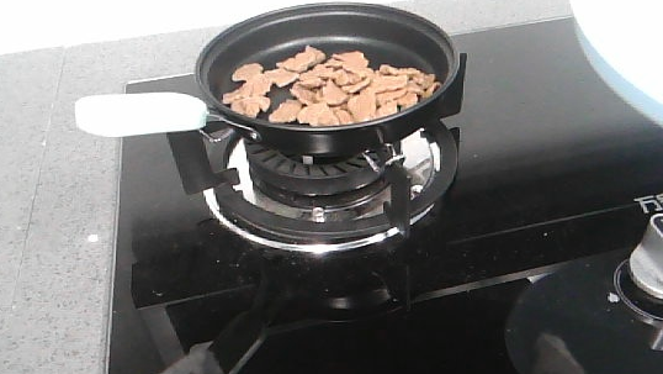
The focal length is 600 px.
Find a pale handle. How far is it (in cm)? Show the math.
Location: (111, 116)
Edge pixels: (75, 116), (207, 112)
Size in pixels = √((207 - 75)² + (116 - 112)²) = 132 px
Real size ≈ 6.3 cm
Distance = focal length × real size / size in pixels = 600 × 6.3 / 132 = 28.6 cm
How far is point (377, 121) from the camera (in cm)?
33.2
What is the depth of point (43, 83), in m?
0.55
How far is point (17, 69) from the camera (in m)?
0.56
